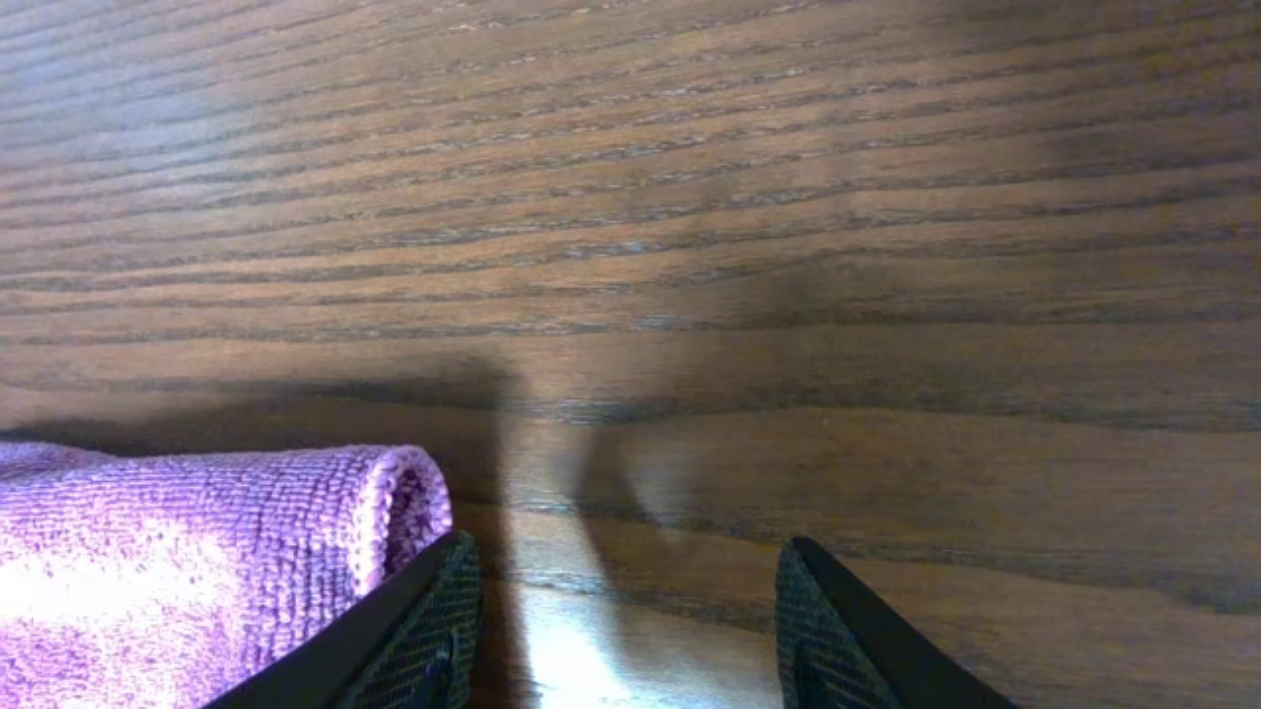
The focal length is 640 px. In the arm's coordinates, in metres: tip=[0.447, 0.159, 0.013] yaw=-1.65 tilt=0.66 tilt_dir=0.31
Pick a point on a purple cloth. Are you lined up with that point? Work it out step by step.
Purple cloth: pixel (186, 560)
Spot straight below the gripper: (659, 563)
Error right in the picture ≈ -0.072 m
Error up in the picture ≈ 0.001 m
Picture right, in the arm's axes = (cos(yaw), sin(yaw)) = (cos(-1.65), sin(-1.65)) = (-0.079, -0.997)
Picture up, in the arm's axes = (-sin(yaw), cos(yaw)) = (0.997, -0.079)
Move = error right · picture right + error up · picture up = -0.072 · (-0.079, -0.997) + 0.001 · (0.997, -0.079) = (0.007, 0.072) m
Target = tip + move = (0.447, 0.159) + (0.007, 0.072) = (0.454, 0.231) m
Length of the move = √(0.007² + 0.072²) = 0.072 m
Lined up (within 0.02 m)? 0.072 ≥ 0.02, so no
